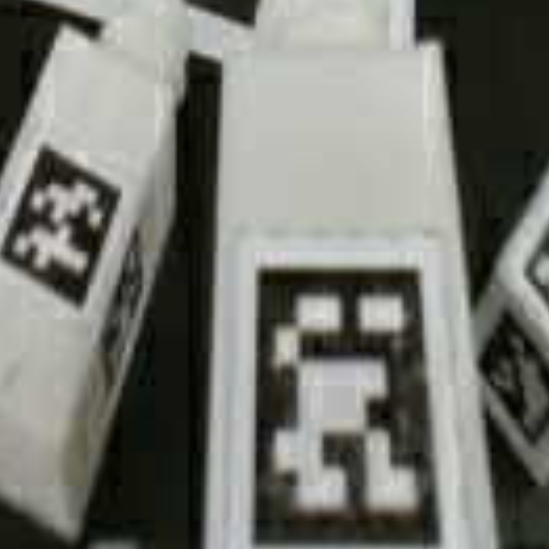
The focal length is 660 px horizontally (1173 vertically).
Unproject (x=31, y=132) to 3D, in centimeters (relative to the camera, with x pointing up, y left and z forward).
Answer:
(1.9, 5.6, 15.6)

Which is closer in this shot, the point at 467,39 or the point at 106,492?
the point at 106,492

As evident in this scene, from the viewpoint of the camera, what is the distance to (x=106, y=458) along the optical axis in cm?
16.5

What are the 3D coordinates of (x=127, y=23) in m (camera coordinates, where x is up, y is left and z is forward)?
(0.037, 0.038, 0.174)

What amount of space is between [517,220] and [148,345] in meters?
0.114

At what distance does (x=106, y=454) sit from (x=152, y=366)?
1.7 cm

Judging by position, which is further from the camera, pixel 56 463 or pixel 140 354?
pixel 140 354

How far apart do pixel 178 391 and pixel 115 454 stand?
18 millimetres

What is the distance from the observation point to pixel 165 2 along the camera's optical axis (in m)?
0.180

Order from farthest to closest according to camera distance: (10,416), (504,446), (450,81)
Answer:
(450,81)
(504,446)
(10,416)

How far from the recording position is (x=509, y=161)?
0.211 meters

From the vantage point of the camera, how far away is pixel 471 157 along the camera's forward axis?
209mm

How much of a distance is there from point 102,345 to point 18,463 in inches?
0.86

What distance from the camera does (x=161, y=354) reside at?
17.6cm

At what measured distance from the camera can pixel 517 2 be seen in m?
0.234

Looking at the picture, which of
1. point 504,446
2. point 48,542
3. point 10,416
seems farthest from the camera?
point 504,446

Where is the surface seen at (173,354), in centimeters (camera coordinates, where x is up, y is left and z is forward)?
(-1.2, 2.7, 17.6)

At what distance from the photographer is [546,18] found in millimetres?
233

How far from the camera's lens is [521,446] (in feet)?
0.581

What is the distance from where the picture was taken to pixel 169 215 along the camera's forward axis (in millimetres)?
180

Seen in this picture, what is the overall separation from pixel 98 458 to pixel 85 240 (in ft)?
0.105

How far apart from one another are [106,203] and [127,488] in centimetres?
4.0

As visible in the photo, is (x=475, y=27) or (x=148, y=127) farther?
(x=475, y=27)
